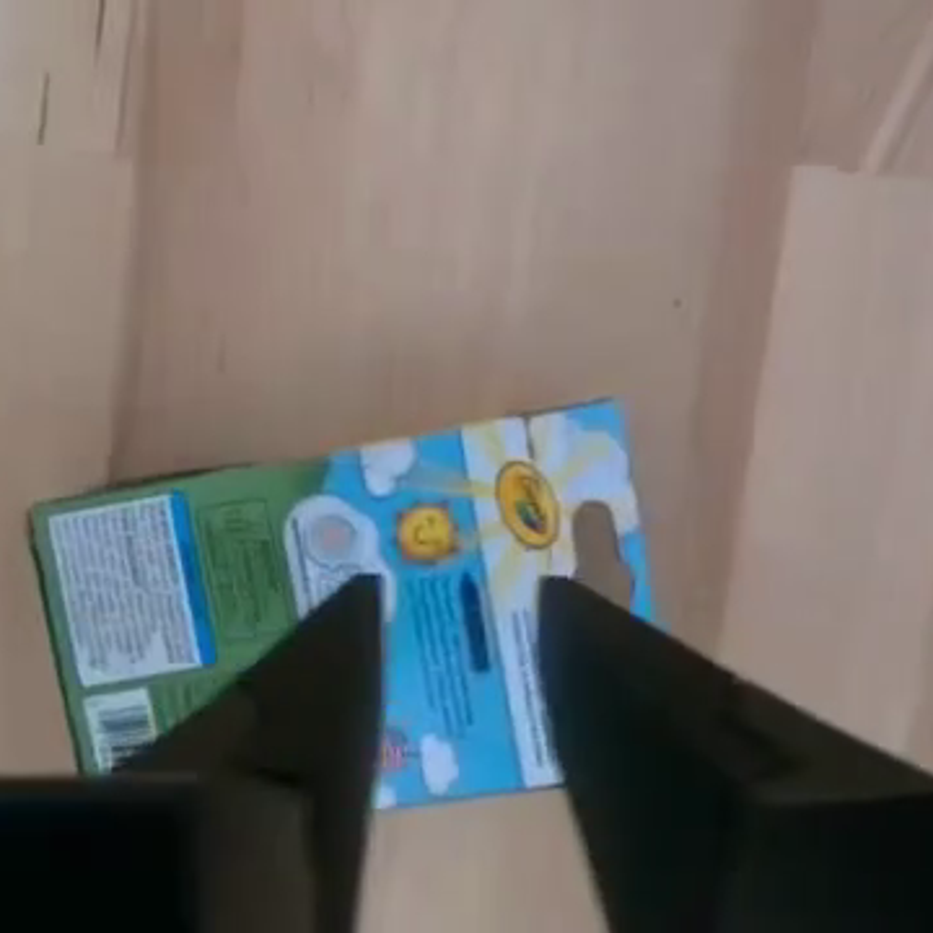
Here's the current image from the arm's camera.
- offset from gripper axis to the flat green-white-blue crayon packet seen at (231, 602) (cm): left: 4 / down: 2
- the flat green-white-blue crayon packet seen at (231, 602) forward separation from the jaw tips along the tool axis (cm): 4
